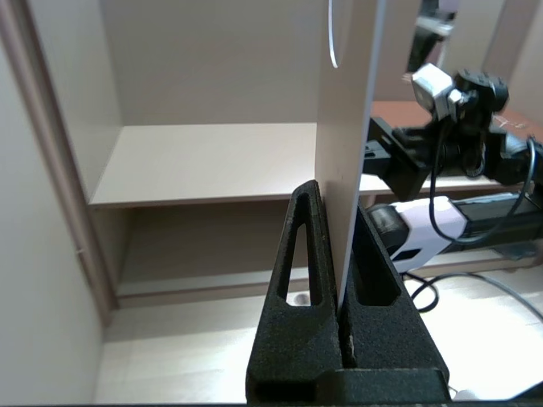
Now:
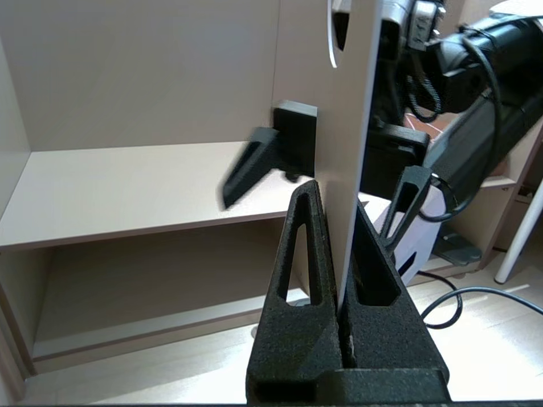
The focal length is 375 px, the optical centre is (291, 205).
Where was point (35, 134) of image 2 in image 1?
[127, 110]
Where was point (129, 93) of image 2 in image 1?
[204, 76]
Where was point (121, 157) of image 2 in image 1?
[195, 134]
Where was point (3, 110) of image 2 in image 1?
[104, 91]
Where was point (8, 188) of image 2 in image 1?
[106, 157]
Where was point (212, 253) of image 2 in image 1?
[269, 224]
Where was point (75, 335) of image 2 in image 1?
[150, 282]
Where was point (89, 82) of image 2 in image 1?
[172, 66]
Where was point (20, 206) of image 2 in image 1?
[113, 172]
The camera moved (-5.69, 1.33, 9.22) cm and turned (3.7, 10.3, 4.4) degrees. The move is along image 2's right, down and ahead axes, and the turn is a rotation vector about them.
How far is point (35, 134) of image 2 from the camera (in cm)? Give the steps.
Match in image 1: (127, 110)
Lens distortion: small
With the camera's turn undone = (127, 110) rotated by (-3.7, -10.3, -4.4) degrees = (35, 144)
Disparity in y = 144 - 134 = 10 px
Pixels from centre = 144 - 205 = -61 px
Depth = (focal length · move down - pixels from centre · move ahead) / disparity = (375 · 1.33 - (-61) · 9.22) / 10 = (498.75 - (-562.42)) / 10 = 1061.17 / 10 = 106.1 cm
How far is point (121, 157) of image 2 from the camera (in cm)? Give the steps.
Match in image 1: (195, 134)
Lens distortion: small
With the camera's turn undone = (195, 134) rotated by (-3.7, -10.3, -4.4) degrees = (116, 166)
Disparity in y = 166 - 157 = 9 px, too small to triangulate
Estimated depth ≈ 114.4 cm
